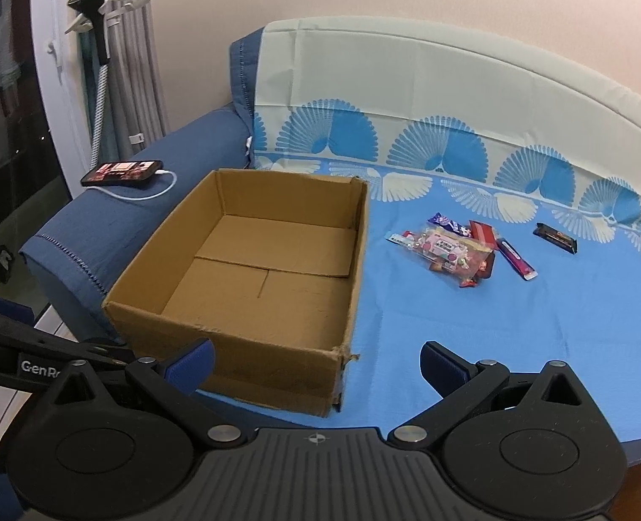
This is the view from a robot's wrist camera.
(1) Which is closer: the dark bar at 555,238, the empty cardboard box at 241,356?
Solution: The empty cardboard box.
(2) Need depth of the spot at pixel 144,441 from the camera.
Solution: ~48 mm.
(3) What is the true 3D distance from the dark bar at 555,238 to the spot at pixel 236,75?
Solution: ~926 mm.
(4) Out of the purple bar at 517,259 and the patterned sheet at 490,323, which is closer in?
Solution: The patterned sheet.
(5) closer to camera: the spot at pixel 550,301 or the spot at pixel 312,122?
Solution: The spot at pixel 550,301.
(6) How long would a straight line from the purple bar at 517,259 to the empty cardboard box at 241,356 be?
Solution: ~576 mm.
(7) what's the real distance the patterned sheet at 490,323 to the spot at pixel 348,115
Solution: ~576 mm.
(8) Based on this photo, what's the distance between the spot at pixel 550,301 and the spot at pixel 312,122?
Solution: ~682 mm.
